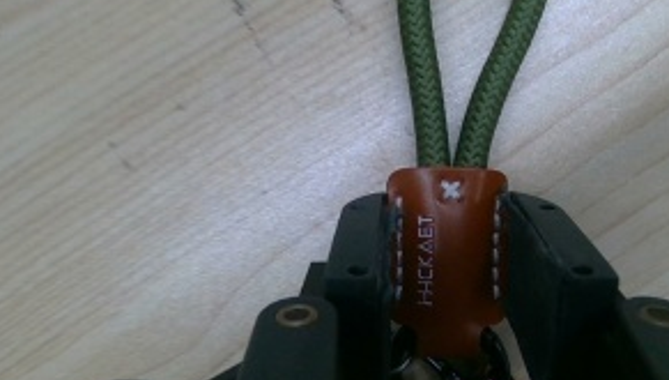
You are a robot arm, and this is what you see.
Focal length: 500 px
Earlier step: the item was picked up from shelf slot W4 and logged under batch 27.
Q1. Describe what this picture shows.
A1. A black gripper is closed around a brown tag with white stitching, attached to a looped green cord, above a light wood-grain surface.

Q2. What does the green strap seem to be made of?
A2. Braided cord

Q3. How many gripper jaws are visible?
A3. There are two gripper jaws visible.

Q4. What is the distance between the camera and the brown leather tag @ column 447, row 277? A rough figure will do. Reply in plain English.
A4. I'd say 9 centimeters.

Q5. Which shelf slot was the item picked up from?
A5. It was picked up from shelf slot W4.

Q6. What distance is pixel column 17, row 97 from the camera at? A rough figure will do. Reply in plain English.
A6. Pixel column 17, row 97 sits about 13 centimeters away.

